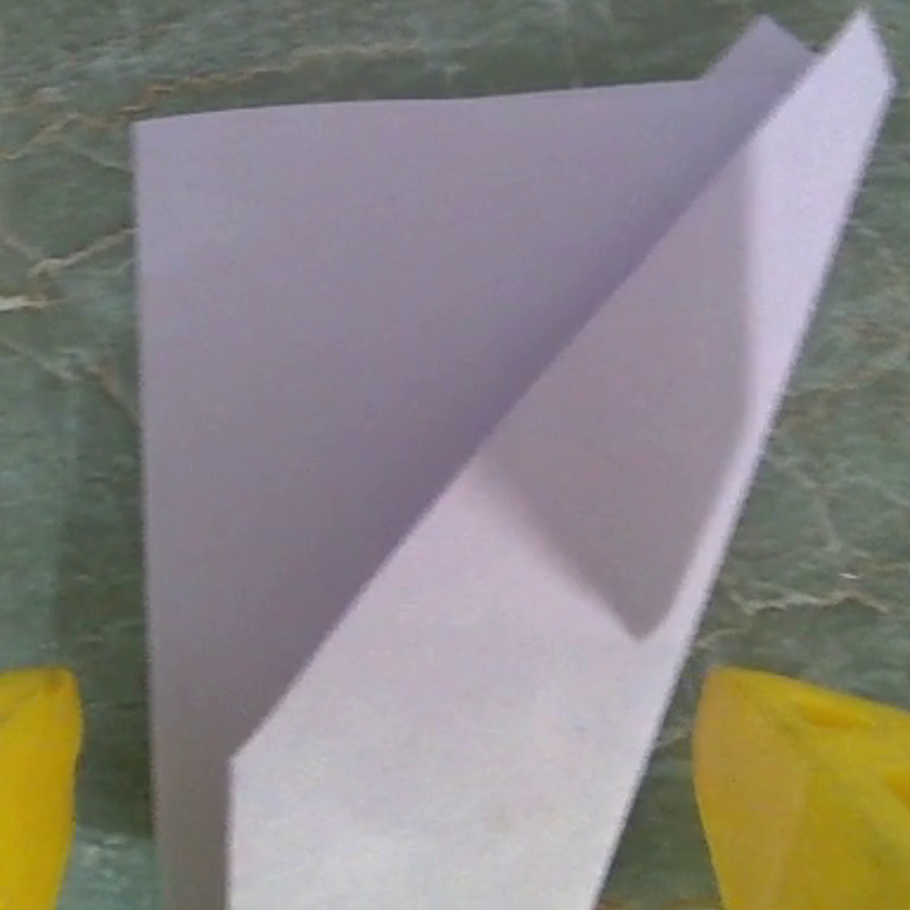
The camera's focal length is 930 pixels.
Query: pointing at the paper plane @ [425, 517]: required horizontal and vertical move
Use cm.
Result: 0.4 centimetres to the right, 1.0 centimetres up
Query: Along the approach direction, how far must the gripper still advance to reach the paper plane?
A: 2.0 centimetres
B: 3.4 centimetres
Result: A
